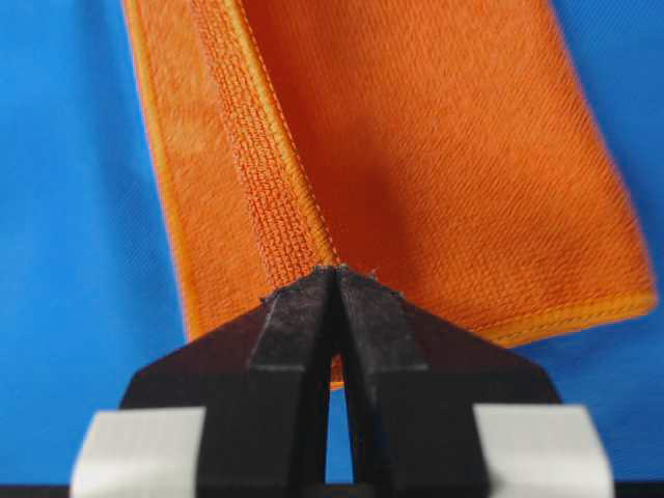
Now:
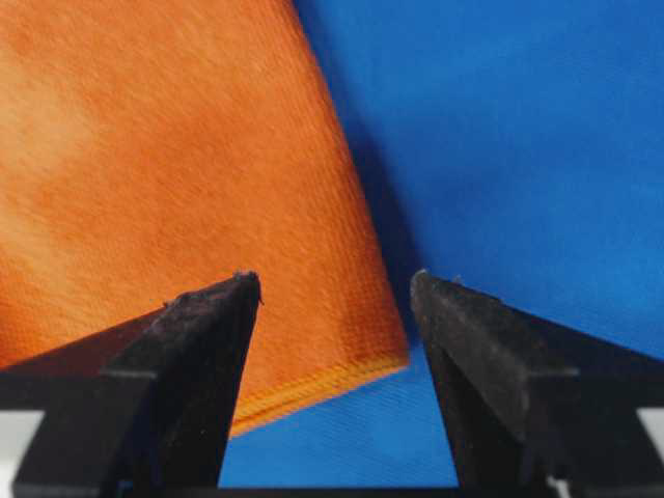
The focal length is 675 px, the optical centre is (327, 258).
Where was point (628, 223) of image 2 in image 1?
out of view
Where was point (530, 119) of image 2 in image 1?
out of view
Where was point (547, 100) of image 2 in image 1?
out of view
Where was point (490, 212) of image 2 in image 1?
out of view
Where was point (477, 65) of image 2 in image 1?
out of view
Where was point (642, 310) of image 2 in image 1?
out of view
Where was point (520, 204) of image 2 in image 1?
out of view
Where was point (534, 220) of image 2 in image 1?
out of view
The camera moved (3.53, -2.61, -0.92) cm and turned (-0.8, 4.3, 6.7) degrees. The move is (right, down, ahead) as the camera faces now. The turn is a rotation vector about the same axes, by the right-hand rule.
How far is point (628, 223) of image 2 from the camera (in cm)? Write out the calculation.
Same point in image 1: out of view, so can't triangulate
Depth ≈ 22.1 cm
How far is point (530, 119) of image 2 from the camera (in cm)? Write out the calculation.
Same point in image 1: out of view, so can't triangulate
Depth ≈ 23.0 cm
